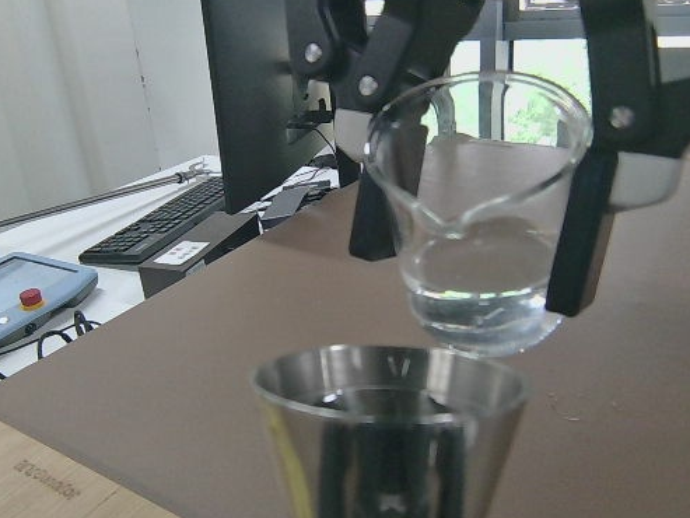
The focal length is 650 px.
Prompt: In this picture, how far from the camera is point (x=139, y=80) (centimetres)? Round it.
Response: 225 cm

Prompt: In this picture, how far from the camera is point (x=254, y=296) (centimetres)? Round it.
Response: 74 cm

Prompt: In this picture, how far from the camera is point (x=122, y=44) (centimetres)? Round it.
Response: 222 cm

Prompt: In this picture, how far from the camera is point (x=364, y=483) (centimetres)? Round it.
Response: 15 cm

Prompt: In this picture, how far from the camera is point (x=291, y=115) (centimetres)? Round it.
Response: 105 cm

